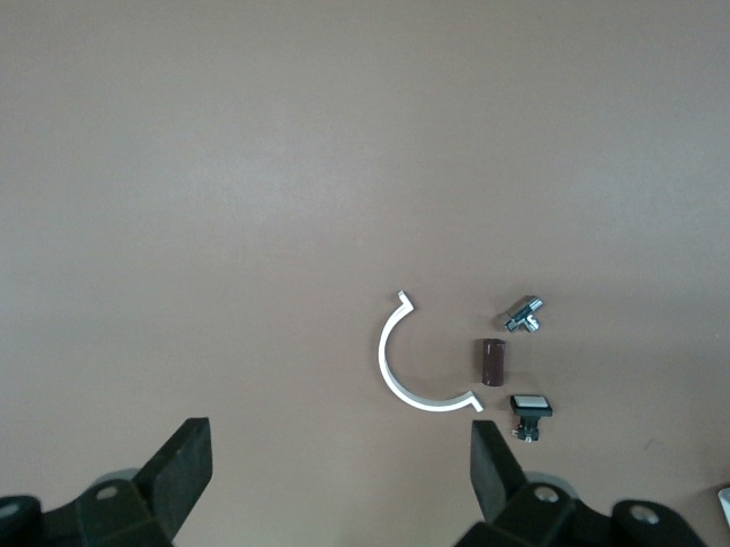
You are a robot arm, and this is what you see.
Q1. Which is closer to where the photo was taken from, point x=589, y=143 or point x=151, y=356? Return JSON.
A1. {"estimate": "point x=589, y=143"}

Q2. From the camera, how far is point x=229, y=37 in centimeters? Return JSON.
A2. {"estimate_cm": 60.4}

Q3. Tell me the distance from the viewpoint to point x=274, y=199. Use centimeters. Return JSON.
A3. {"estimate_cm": 62.5}

